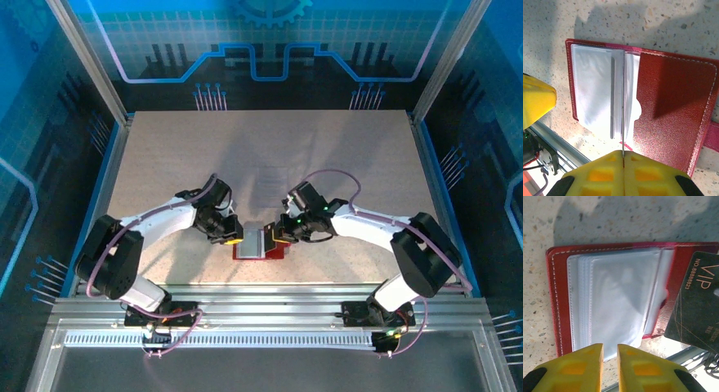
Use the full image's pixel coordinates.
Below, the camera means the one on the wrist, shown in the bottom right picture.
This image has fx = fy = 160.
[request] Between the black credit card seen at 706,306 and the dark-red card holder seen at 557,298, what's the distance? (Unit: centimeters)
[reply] My estimate is 11 cm.
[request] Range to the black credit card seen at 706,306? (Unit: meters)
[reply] The depth is 0.13 m.
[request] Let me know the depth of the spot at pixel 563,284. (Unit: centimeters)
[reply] Somewhere near 9 cm.
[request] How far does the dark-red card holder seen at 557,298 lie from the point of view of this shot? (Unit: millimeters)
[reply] Close to 94 mm.
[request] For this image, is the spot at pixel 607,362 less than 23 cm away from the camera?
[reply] Yes.
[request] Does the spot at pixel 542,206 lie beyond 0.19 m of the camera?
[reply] No.
